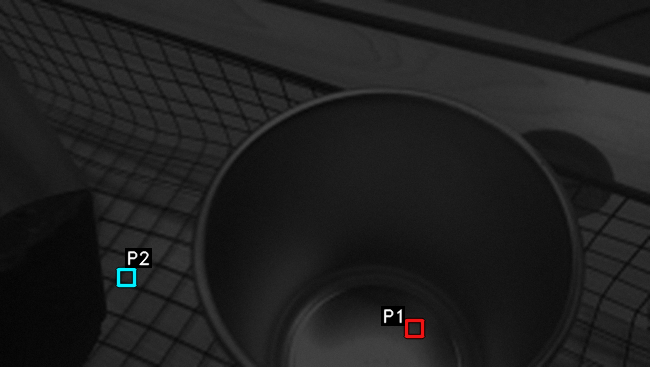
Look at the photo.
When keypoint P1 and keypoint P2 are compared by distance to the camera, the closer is keypoint P1.
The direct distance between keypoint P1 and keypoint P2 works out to 12.2cm.
